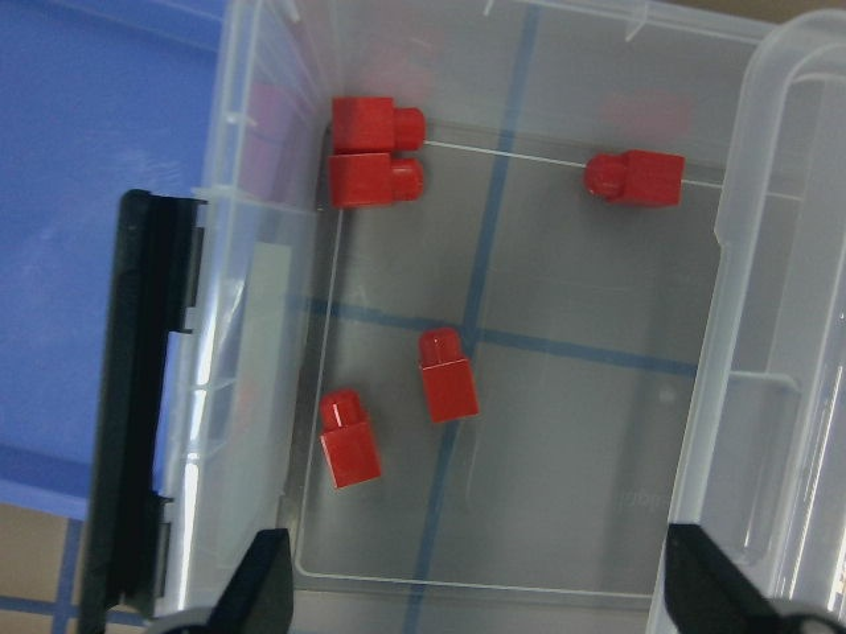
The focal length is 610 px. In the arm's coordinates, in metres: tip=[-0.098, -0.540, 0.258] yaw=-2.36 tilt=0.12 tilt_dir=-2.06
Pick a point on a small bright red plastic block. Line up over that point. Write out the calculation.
Small bright red plastic block: at (444, 366)
Where the gripper would land: (404, 375)
Error right in the picture: about 0.023 m
Error up in the picture: about 0.011 m
Picture right, in the arm's axes = (cos(yaw), sin(yaw)) = (cos(-2.36), sin(-2.36)) = (-0.710, -0.704)
Picture up, in the arm's axes = (-sin(yaw), cos(yaw)) = (0.704, -0.710)
Move = error right * picture right + error up * picture up = 0.023 * (-0.710, -0.704) + 0.011 * (0.704, -0.710) = (-0.009, -0.024) m
Target = tip + move = (-0.098, -0.540) + (-0.009, -0.024) = (-0.107, -0.564) m
Length of the move = sqrt((-0.009)^2 + (-0.024)^2) = 0.026 m
Already lined up (within 0.02 m)? 0.026 >= 0.02, so no
